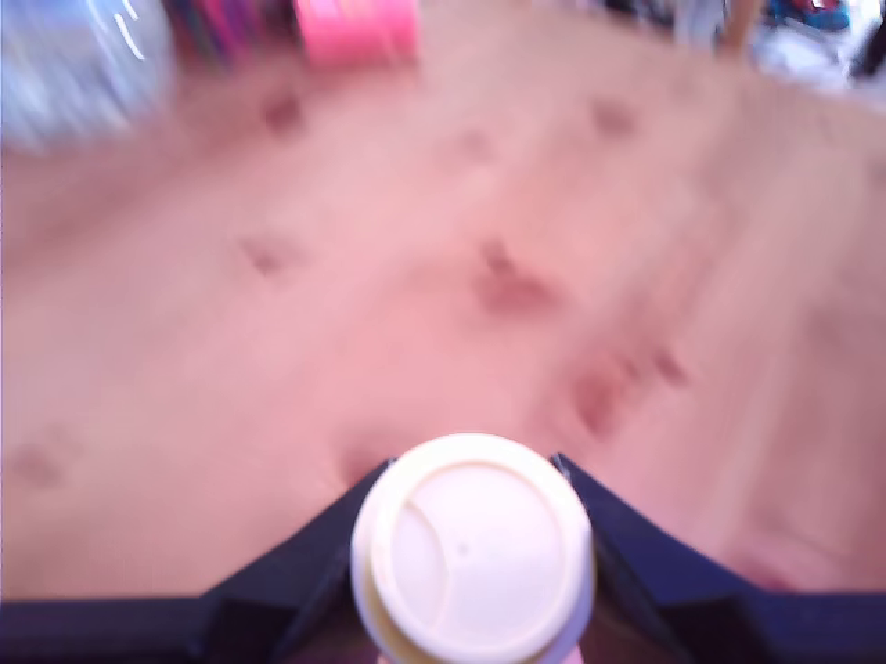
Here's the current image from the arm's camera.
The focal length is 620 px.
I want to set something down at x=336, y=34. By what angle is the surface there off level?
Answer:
Around 59°.
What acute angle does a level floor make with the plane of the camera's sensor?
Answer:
Around 41°.
